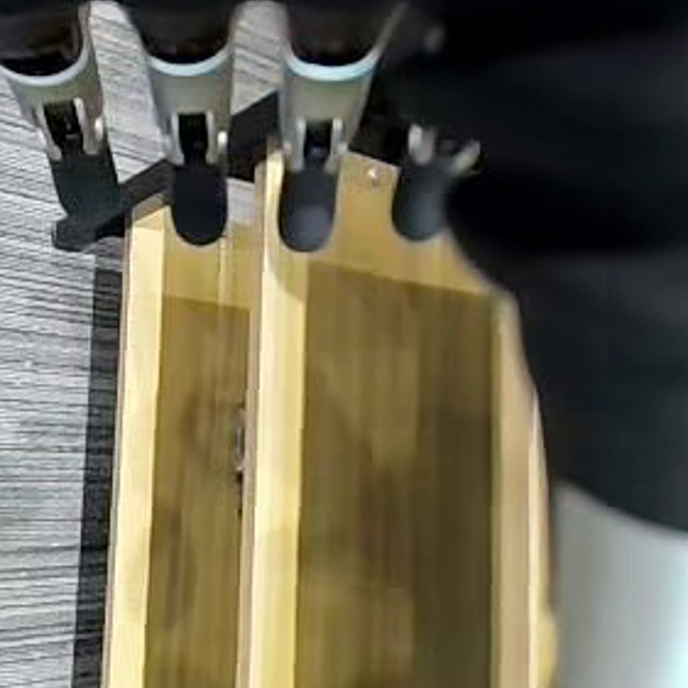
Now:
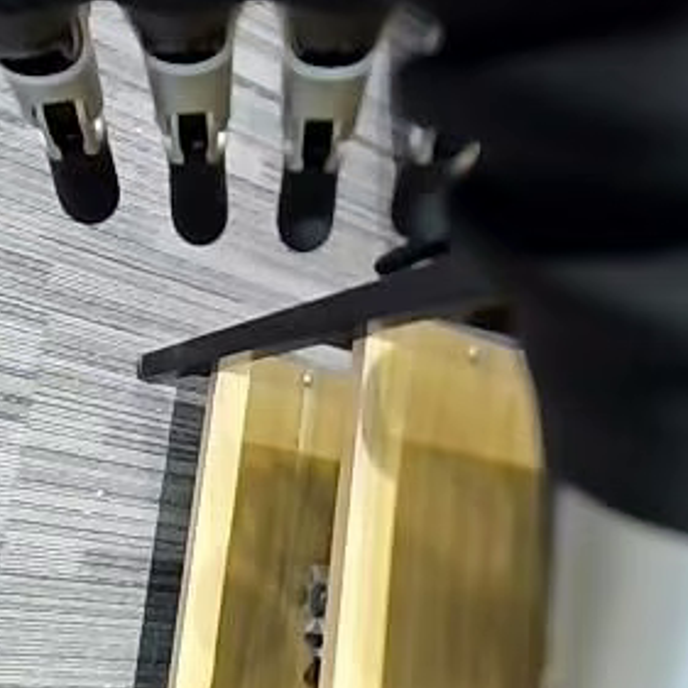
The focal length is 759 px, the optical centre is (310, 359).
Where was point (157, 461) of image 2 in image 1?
[83, 329]
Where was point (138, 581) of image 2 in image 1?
[75, 446]
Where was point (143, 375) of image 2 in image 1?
[59, 244]
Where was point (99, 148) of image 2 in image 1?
on the gripper
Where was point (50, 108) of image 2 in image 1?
on the gripper
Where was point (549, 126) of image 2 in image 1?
on the gripper
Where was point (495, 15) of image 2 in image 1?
on the gripper
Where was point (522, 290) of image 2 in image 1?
on the gripper
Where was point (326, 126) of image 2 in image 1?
on the gripper
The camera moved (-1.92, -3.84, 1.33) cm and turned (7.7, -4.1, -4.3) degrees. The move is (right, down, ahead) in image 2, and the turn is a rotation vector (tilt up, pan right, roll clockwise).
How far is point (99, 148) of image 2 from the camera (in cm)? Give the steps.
Same point in image 1: it moves with the camera, so can't triangulate
Depth by eye ≈ 16.7 cm
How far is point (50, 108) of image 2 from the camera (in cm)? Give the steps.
Same point in image 1: it moves with the camera, so can't triangulate
Depth by eye ≈ 14.9 cm
